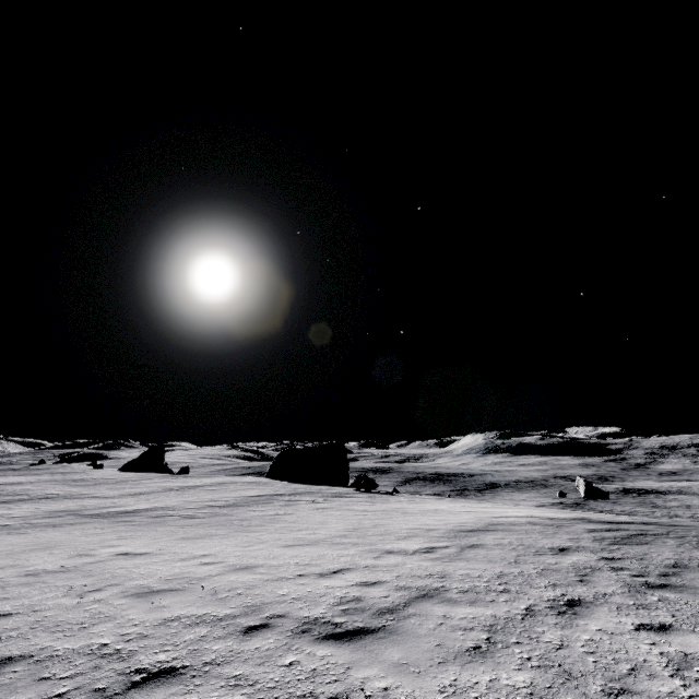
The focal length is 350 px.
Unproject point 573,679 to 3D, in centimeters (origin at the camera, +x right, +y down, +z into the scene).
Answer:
(225, 331, 350)

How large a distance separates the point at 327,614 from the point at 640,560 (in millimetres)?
7410

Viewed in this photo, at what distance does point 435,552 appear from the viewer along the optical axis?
28.5 ft

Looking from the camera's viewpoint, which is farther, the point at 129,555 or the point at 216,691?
the point at 129,555

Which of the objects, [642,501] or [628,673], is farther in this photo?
[642,501]

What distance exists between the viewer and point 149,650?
14.3 ft

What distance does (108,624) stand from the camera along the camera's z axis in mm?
5137

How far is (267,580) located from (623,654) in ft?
18.1

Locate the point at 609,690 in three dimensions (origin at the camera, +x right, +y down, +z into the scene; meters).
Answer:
(2.48, 3.25, 3.33)

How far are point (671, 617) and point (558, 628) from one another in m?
1.81

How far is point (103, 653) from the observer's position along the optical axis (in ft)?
14.2

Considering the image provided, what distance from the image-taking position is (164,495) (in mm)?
28234

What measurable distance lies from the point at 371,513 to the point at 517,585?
36.4ft

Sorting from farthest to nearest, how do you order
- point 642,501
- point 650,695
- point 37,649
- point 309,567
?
1. point 642,501
2. point 309,567
3. point 37,649
4. point 650,695

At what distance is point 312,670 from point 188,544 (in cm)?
864

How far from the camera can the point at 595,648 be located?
4.05 meters

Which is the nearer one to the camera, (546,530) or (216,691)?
(216,691)

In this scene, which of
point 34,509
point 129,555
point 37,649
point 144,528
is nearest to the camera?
point 37,649

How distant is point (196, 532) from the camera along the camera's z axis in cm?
1289

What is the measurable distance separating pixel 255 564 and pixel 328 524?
619cm

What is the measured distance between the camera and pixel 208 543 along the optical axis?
424 inches

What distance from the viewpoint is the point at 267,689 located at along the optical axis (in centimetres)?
350

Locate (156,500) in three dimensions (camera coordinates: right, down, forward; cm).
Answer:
(-1376, 1080, 2495)
